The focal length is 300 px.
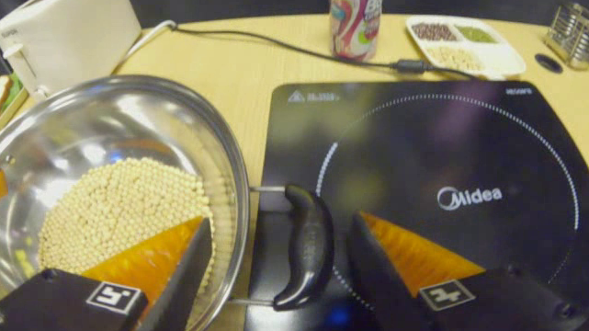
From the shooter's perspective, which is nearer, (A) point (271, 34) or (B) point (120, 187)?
(B) point (120, 187)

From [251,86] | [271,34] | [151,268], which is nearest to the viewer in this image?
[151,268]

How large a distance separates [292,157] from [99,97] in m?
0.175

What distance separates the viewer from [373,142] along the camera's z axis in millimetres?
211

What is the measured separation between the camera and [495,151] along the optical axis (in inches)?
7.64

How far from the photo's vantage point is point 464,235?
16.0cm

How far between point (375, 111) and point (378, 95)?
2.2 centimetres

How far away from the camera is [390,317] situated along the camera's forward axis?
9.1cm

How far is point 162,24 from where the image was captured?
439 mm

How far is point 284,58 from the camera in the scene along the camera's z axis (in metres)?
0.358

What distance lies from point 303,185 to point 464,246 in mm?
116

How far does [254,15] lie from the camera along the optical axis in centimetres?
53.4

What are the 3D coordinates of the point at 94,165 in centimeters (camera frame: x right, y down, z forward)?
(-17.9, 1.0, 22.3)

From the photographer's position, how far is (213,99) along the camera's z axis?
31.9 centimetres

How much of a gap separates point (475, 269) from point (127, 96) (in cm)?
26.3

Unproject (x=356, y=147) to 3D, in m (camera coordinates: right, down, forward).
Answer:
(0.044, -0.014, 0.210)

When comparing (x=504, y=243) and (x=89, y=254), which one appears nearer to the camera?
(x=504, y=243)

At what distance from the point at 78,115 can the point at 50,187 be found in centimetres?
8.4

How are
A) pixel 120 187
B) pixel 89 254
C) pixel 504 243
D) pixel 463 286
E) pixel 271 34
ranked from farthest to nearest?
pixel 271 34, pixel 120 187, pixel 89 254, pixel 504 243, pixel 463 286

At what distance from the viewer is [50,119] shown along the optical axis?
0.199 metres

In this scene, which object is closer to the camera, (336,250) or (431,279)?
(431,279)

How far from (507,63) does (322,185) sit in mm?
341

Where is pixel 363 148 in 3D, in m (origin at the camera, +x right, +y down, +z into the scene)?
(0.050, -0.013, 0.209)
